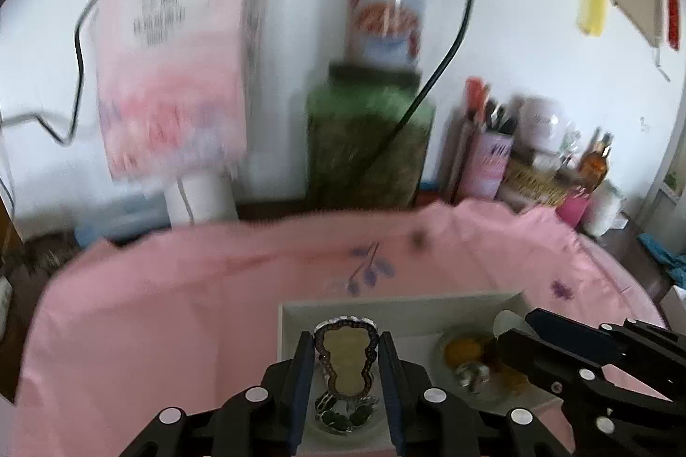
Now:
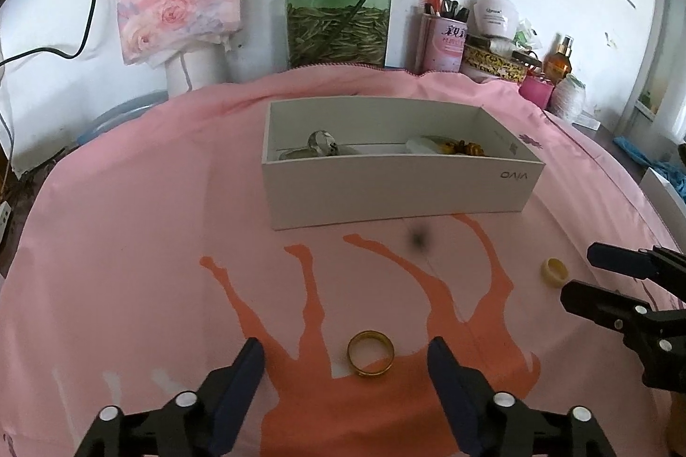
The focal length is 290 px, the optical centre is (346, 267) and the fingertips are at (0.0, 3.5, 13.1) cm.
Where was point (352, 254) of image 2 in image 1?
out of view
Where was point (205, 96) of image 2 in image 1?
[207, 244]
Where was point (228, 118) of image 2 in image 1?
[235, 278]
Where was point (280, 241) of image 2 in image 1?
out of view
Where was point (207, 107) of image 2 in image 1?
[210, 260]
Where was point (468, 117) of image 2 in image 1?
[503, 303]
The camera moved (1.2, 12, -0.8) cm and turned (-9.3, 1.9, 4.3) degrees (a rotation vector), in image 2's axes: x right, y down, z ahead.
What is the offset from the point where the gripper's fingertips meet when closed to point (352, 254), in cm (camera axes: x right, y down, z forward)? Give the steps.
In image 1: out of view, so can't triangulate
Depth by eye ~ 15.8 cm
Right of the camera = (x - centre x) * depth / focal length = (352 - 346) * 15.8 / 290 = 0.3 cm
Down from the camera = (y - centre y) * depth / focal length = (254 - 267) * 15.8 / 290 = -0.7 cm
Offset = (right, down, depth) - fingertips = (0.3, -0.7, 15.8) - (0.0, 3.5, 13.1) = (0.3, -4.2, 2.7) cm
Between the fingers? no
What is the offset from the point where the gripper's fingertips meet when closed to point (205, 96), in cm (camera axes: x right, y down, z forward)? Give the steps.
In image 1: (207, 244)
Lens distortion: too large to triangulate
Depth by eye ~ 22.5 cm
Right of the camera ~ -14.0 cm
Down from the camera ~ -16.9 cm
Offset = (right, down, depth) - fingertips = (-14.0, -16.9, 22.5) - (0.0, 3.5, 13.1) = (-14.0, -20.4, 9.4) cm
Between the fingers? no
